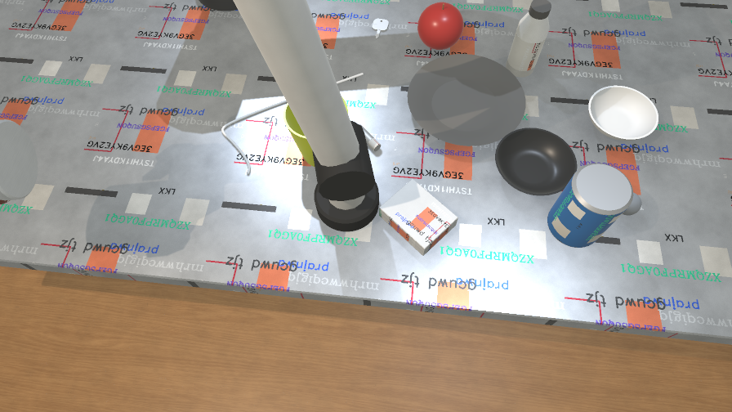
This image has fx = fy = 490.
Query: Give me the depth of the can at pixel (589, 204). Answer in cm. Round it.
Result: 60 cm
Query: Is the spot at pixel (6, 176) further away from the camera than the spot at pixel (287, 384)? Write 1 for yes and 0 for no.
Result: 0
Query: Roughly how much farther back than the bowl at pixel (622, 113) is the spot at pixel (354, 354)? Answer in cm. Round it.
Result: 56 cm
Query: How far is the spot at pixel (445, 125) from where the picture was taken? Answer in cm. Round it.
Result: 79 cm
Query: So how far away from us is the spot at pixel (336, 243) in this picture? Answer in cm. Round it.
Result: 70 cm
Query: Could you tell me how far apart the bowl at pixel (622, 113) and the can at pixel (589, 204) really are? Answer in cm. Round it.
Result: 28 cm
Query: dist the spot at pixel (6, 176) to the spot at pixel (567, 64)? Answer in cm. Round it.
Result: 82 cm
